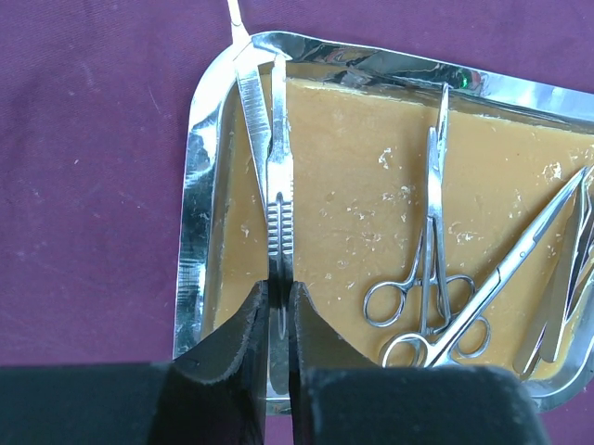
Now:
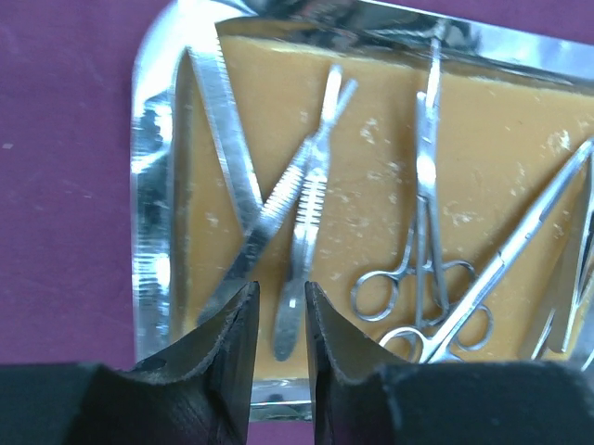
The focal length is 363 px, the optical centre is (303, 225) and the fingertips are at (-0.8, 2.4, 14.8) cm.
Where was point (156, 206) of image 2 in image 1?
[200, 217]
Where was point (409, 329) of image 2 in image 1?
[414, 336]
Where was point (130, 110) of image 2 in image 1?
[184, 135]
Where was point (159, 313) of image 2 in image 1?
[195, 312]
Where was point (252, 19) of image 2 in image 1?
[289, 62]
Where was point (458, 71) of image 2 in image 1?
[464, 110]
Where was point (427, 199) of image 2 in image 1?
[434, 219]
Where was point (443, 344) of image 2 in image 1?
[444, 350]
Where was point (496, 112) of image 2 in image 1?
[496, 145]
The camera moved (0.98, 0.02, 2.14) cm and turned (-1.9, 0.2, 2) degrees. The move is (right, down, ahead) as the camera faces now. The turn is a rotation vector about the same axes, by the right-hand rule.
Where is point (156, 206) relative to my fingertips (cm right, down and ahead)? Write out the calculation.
In image 1: (200, 217)
Lens distortion: small
Corrected for the turn = (200, 217) rotated by (1.9, -0.2, -2) degrees = (198, 209)
Shift in x = 198 - 156 = 42 px
Pixels from centre = 198 - 303 = -105 px
Depth = (focal length · move right - pixels from centre · move ahead) / shift = (363 · 0.98 - (-105) · 2.14) / 42 = (355.74 - (-224.7)) / 42 = 580.44 / 42 = 13.8 cm
Right of the camera = (x - centre x) · depth / focal length = (156 - 303) · 13.8 / 363 = -5.6 cm
Down from the camera = (y - centre y) · depth / focal length = (206 - 225) · 13.8 / 363 = -0.7 cm
Offset = (right, down, depth) - fingertips = (-5.6, -0.7, 13.8) - (-0.8, 2.4, 14.8) = (-4.8, -3.1, -1.0) cm
Between the fingers? no
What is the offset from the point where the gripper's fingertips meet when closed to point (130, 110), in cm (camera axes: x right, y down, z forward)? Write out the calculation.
In image 1: (184, 135)
Lens distortion: small
Corrected for the turn = (184, 135) rotated by (1.9, -0.2, -2) degrees = (178, 126)
Shift in x = 178 - 130 = 48 px
Pixels from centre = 178 - 303 = -125 px
Depth = (focal length · move right - pixels from centre · move ahead) / shift = (363 · 0.98 - (-125) · 2.14) / 48 = (355.74 - (-267.5)) / 48 = 623.24 / 48 = 13.0 cm
Right of the camera = (x - centre x) · depth / focal length = (130 - 303) · 13.0 / 363 = -6.2 cm
Down from the camera = (y - centre y) · depth / focal length = (110 - 225) · 13.0 / 363 = -4.1 cm
Offset = (right, down, depth) - fingertips = (-6.2, -4.1, 13.0) - (-0.8, 2.4, 14.8) = (-5.4, -6.5, -1.8) cm
Between the fingers? no
